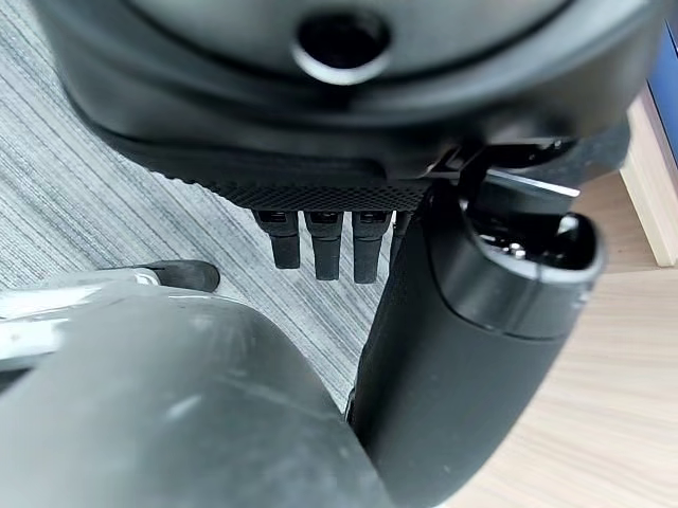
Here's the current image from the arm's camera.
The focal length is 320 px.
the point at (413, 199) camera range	0.078m
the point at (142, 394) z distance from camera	0.061m
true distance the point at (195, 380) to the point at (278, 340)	0.029m
